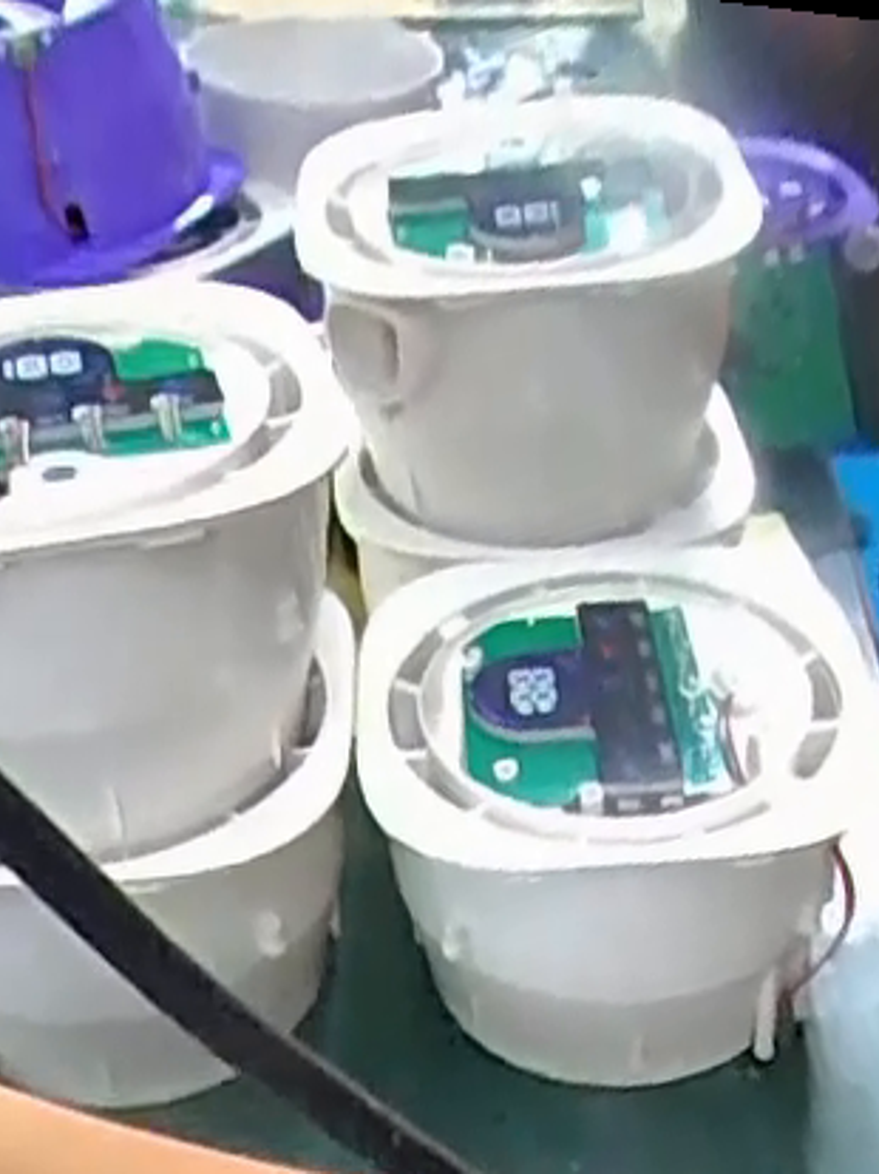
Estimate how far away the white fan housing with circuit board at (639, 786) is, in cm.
47.0
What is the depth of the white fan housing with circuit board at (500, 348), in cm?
53.7
